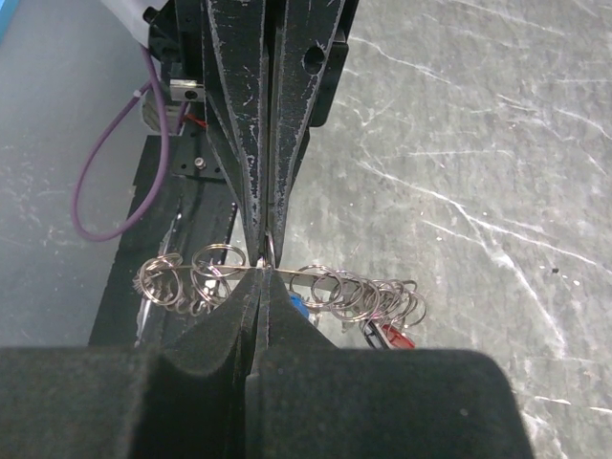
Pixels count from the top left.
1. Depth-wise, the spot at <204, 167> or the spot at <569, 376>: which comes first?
The spot at <569, 376>
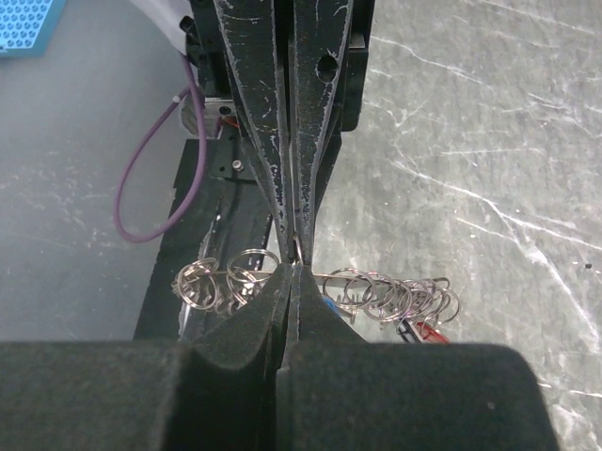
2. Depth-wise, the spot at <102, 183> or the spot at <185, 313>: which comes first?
The spot at <185, 313>
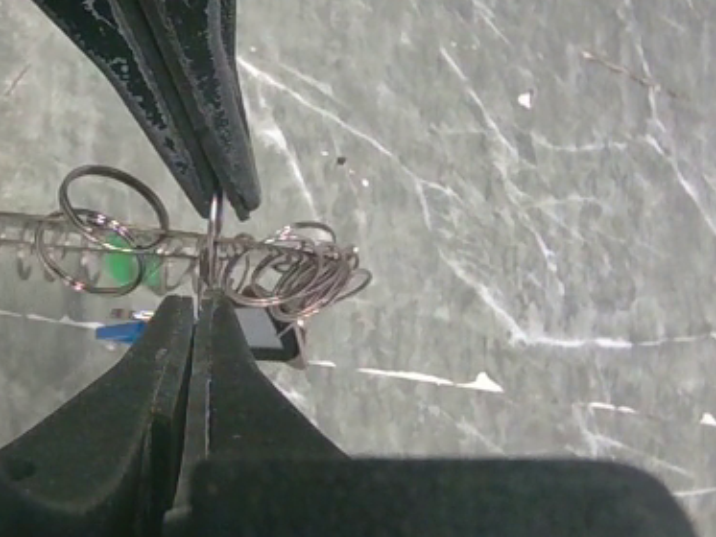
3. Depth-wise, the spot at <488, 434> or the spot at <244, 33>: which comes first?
The spot at <244, 33>
